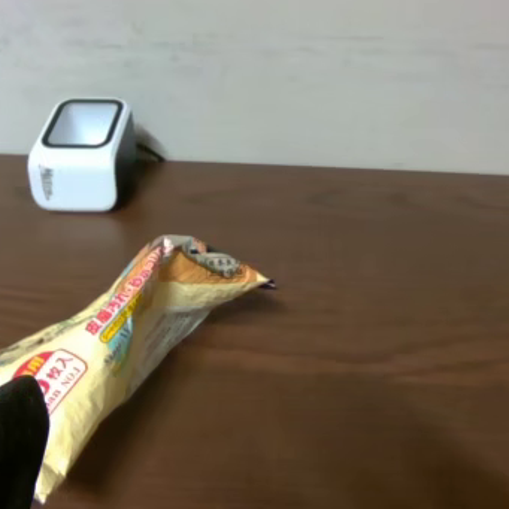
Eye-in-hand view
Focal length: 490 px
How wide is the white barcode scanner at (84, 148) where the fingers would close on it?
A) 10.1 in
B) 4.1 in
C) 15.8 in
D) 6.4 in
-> B) 4.1 in
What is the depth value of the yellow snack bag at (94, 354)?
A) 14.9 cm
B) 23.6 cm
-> B) 23.6 cm
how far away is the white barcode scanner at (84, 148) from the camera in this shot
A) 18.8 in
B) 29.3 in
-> A) 18.8 in
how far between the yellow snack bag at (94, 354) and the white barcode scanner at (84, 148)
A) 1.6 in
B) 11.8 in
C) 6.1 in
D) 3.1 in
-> B) 11.8 in
